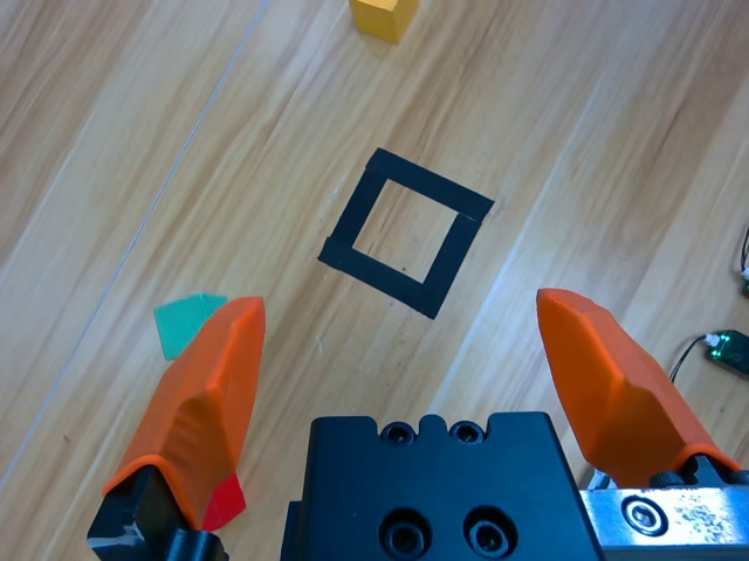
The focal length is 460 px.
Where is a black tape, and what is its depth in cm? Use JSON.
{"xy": [425, 297], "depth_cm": 35.0}
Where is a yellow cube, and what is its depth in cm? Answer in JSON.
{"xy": [380, 18], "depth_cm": 35.4}
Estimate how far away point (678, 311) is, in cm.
32.1
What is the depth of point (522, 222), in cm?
34.5
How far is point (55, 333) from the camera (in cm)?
39.6
